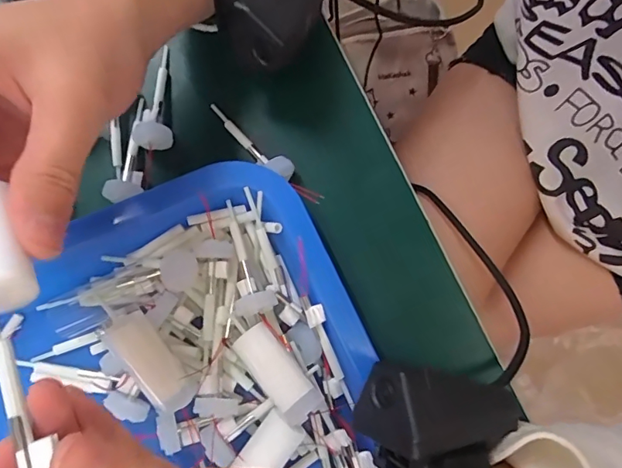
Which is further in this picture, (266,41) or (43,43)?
(266,41)

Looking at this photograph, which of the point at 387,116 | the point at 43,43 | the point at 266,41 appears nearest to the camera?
the point at 43,43

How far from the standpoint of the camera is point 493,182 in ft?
1.249

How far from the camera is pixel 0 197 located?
0.151m

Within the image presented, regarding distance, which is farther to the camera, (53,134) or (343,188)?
(343,188)

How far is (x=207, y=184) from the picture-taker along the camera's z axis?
236 mm

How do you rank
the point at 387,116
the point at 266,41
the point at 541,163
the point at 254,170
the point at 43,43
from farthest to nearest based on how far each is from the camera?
the point at 387,116 > the point at 541,163 > the point at 254,170 > the point at 266,41 > the point at 43,43

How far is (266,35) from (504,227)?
264 millimetres

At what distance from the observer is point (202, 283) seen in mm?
238

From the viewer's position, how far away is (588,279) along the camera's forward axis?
418 millimetres

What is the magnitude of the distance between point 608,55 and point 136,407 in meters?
0.360

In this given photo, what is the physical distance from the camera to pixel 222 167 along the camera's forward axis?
0.781 ft

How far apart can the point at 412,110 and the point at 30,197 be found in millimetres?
829

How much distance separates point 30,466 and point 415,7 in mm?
889

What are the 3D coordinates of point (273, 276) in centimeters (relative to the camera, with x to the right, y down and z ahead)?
(-1.9, 2.2, 24.2)

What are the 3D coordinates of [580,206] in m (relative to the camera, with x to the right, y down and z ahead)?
(0.225, -0.023, 0.393)

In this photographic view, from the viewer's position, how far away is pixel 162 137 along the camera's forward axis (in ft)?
0.860

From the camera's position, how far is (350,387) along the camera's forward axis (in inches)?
9.12

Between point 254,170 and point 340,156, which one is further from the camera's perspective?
point 340,156

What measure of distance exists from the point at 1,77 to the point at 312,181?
0.501 ft

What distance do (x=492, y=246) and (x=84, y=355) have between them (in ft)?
1.003

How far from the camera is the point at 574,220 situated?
0.401 meters

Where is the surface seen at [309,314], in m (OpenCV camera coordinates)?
(-0.001, 0.039, 0.229)
